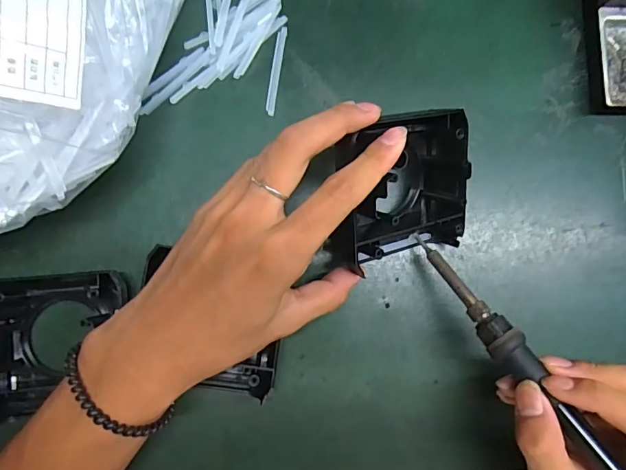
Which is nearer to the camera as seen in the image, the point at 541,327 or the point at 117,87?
the point at 117,87

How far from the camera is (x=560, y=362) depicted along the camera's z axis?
255 millimetres

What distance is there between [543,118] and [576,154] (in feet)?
0.116

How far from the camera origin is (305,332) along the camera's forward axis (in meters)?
0.313

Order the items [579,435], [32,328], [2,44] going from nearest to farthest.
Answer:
1. [2,44]
2. [579,435]
3. [32,328]

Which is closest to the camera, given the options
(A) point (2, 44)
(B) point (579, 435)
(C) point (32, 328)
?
(A) point (2, 44)

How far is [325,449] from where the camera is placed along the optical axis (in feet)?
1.014

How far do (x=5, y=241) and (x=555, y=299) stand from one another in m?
0.388

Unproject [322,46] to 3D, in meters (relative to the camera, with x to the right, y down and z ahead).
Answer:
(0.007, -0.138, 0.335)

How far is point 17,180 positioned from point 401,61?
0.259 meters

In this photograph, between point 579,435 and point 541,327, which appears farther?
point 541,327

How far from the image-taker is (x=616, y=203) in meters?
0.328

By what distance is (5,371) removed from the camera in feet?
0.964

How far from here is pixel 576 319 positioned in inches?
12.68

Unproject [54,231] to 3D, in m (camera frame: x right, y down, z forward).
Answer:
(-0.177, -0.002, 0.314)

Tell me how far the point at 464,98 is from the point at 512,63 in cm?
4.7

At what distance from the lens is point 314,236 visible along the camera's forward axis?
21.5cm

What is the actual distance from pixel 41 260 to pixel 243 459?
0.192m

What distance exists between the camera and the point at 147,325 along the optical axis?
22.7 centimetres

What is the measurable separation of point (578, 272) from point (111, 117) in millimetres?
323

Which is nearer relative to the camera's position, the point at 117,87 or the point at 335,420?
the point at 117,87

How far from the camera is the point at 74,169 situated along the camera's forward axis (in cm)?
25.7

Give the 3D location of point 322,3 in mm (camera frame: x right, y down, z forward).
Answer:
(7, -172, 340)
